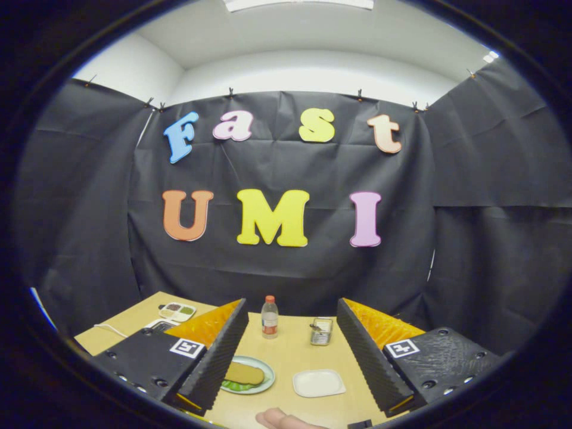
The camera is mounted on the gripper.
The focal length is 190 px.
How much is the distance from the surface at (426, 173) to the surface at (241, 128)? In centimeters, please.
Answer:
107.0cm
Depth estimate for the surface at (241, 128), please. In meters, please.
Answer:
0.955m
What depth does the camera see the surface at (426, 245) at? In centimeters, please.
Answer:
82.1cm
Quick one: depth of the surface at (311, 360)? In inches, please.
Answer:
18.1in
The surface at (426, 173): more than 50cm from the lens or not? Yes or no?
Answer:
yes
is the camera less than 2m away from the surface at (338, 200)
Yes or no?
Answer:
yes
